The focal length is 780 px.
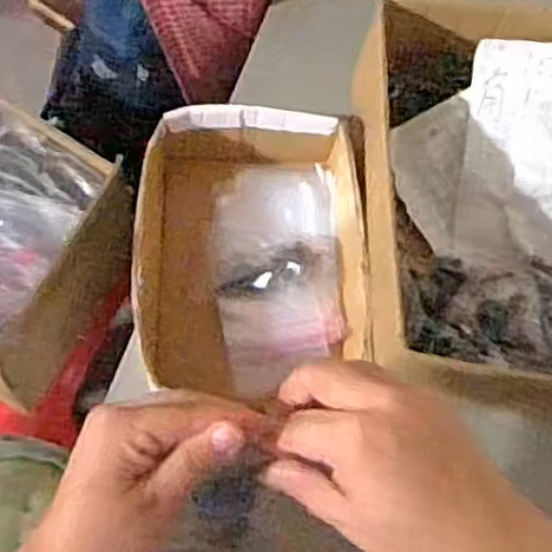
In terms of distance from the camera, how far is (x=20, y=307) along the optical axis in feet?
2.42

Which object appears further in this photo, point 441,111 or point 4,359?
point 4,359

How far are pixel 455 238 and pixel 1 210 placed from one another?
0.47 meters

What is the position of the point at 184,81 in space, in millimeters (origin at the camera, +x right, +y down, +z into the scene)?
(-101, -215, 833)

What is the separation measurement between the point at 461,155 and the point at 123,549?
1.484 ft

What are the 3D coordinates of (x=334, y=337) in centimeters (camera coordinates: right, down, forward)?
(4.6, 4.7, 64.7)

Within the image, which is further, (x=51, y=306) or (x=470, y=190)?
(x=51, y=306)

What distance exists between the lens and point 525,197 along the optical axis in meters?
0.69

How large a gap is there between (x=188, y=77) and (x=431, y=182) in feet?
0.98

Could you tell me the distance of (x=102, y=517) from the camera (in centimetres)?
37.7

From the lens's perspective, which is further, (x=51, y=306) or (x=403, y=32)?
(x=51, y=306)

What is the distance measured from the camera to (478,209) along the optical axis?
69.4 centimetres

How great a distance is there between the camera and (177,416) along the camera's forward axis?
1.286ft

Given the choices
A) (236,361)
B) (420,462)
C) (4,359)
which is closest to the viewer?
(420,462)

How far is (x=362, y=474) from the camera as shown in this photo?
0.37 meters

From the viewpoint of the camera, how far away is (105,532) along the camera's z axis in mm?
375

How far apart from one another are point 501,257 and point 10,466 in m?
0.43

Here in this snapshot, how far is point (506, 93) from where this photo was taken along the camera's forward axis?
65.8 cm

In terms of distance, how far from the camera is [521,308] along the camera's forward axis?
2.091 feet

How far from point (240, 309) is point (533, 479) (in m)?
0.26

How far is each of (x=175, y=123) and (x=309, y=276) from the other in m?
0.17

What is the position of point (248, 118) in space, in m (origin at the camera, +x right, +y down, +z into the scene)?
(-0.024, -0.137, 0.661)

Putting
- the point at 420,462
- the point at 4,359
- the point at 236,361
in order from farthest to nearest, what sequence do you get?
the point at 4,359
the point at 236,361
the point at 420,462
